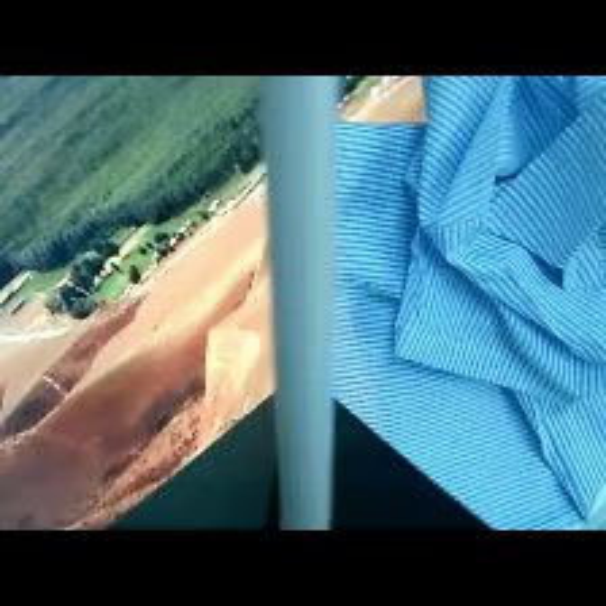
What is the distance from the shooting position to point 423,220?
393mm

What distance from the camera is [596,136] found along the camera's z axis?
38.0 centimetres

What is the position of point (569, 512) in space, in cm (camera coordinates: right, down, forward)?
(20.8, 14.4, 47.1)

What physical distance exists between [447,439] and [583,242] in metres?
0.157

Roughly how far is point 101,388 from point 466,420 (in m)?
0.246

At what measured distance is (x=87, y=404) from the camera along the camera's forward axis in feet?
1.200

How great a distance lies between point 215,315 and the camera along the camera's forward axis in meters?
0.375

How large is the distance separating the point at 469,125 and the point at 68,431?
0.953ft

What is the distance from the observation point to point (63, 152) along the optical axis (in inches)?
14.10

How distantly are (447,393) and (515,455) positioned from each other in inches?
2.84

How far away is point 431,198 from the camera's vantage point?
1.278ft

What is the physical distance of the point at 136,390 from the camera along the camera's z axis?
0.370m

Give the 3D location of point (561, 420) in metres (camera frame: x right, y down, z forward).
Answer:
(0.192, 0.073, 0.447)

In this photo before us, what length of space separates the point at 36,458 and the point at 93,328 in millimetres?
79

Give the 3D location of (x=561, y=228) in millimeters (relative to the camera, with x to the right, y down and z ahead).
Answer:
(173, -53, 402)

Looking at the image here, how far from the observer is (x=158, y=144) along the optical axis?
0.361 meters

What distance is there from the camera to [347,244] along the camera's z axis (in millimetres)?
406

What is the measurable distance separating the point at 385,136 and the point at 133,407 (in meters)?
0.223
